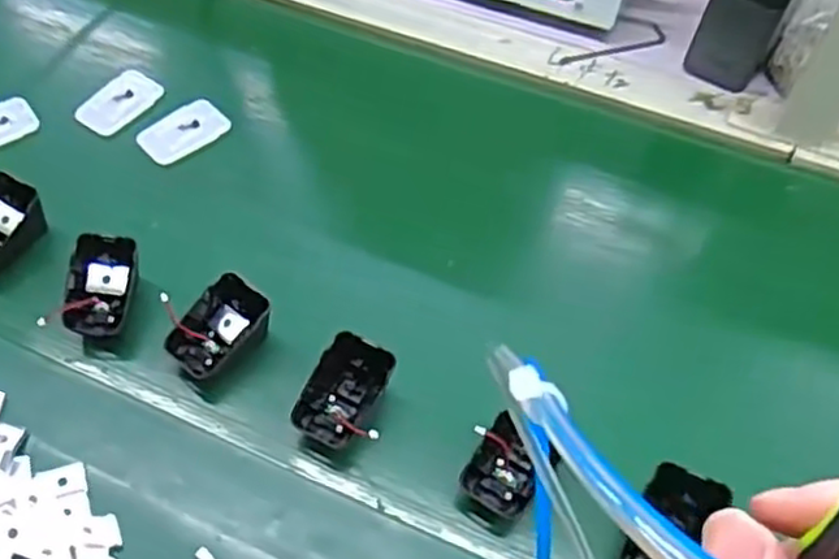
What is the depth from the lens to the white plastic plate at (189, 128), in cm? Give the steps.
Opposite edges: (145, 153), (220, 112)
Real size parallel to the image plane ≈ 6.9 cm
Size in pixels = √((220 - 145)² + (153 - 112)²) = 85 px
Focal length ≈ 830 px
Distance from the camera = focal length · real size / size in pixels = 830 · 6.9 / 85 = 67.4 cm
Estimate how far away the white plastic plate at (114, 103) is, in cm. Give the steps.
Opposite edges: (87, 128), (151, 79)
Real size parallel to the image plane ≈ 6.7 cm
Size in pixels = √((151 - 87)² + (128 - 79)²) = 81 px
Distance from the camera = focal length · real size / size in pixels = 830 · 6.7 / 81 = 68.7 cm
